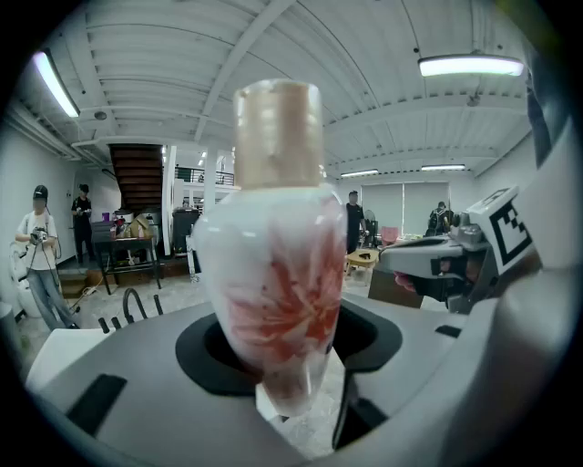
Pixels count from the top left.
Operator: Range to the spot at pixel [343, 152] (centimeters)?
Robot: Approximately 333.3cm.
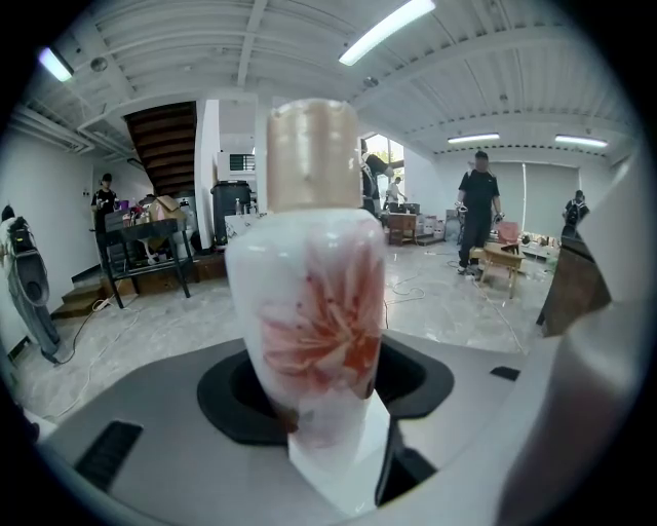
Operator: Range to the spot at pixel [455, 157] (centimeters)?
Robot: Approximately 360.6cm.
